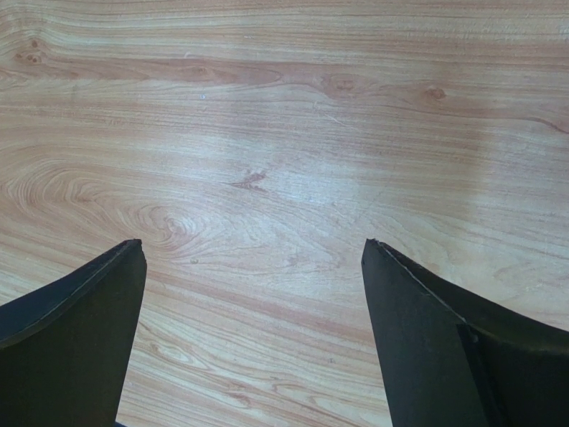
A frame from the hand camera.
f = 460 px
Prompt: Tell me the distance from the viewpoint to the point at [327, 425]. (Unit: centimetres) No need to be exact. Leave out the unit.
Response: 29

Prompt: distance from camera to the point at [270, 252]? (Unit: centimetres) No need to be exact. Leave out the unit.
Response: 28

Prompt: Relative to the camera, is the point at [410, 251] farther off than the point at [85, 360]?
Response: Yes

